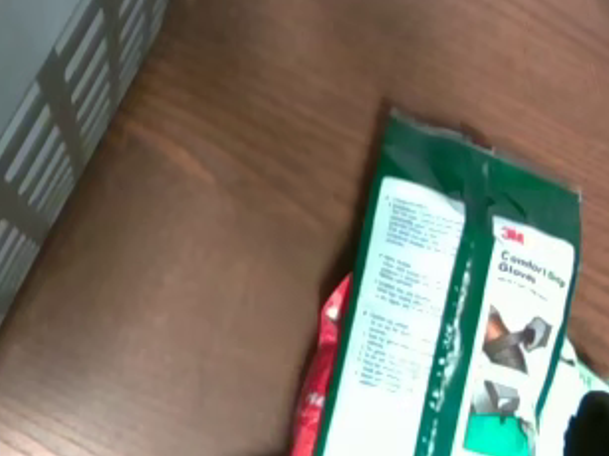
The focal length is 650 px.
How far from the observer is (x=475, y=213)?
1.239 feet

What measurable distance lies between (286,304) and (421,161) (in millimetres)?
117

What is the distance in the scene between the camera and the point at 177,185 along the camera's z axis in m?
0.387

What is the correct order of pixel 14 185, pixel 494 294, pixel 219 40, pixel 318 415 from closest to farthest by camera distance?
pixel 14 185 < pixel 318 415 < pixel 494 294 < pixel 219 40

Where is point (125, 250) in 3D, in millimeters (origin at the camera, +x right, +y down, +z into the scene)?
(-105, 13, 374)

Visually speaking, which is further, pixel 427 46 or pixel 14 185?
pixel 427 46

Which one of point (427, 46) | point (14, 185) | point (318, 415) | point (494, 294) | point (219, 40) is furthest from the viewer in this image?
point (427, 46)

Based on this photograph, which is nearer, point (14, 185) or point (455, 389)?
point (14, 185)

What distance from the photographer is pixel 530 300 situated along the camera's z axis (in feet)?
1.238

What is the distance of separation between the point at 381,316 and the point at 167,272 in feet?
0.414

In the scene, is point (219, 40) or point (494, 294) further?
point (219, 40)

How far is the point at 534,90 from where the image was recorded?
0.447 m

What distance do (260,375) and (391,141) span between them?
0.519 feet

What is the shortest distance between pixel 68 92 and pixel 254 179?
0.585 ft

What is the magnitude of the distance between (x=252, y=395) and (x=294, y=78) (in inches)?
7.80

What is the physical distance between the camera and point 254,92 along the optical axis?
405 millimetres

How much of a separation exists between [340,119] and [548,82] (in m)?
0.154

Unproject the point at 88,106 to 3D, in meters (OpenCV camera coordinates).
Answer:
(-0.094, -0.053, 0.272)

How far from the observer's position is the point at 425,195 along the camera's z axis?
14.74 inches

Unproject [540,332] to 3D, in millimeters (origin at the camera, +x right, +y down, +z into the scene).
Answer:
(135, 59, 378)

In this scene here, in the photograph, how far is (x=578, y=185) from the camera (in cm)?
44.2

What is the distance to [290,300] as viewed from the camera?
15.37 inches

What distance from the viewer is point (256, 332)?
38.3 centimetres
